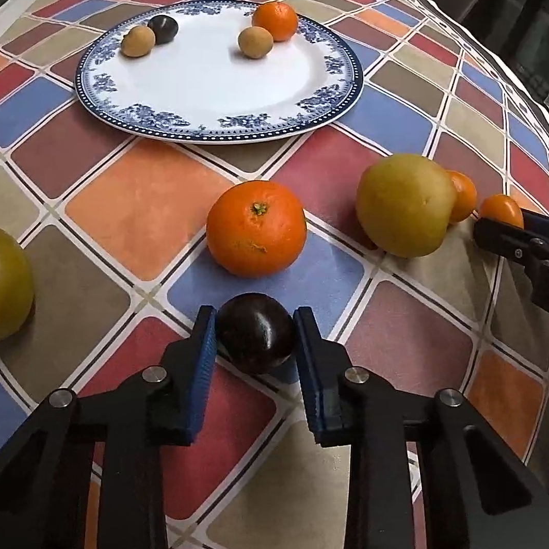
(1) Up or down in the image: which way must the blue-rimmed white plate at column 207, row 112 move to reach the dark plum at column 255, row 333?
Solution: Down.
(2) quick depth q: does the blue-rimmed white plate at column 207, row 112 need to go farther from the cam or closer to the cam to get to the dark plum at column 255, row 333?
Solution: Closer.
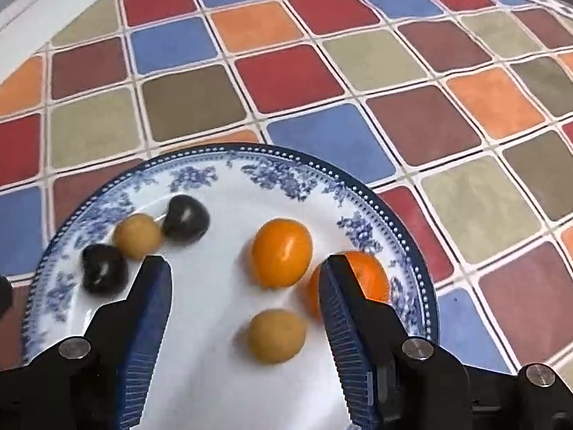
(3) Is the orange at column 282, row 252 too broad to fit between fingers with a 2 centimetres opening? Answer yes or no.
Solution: Yes.
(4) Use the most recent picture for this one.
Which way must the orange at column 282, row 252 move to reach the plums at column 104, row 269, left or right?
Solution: Left.
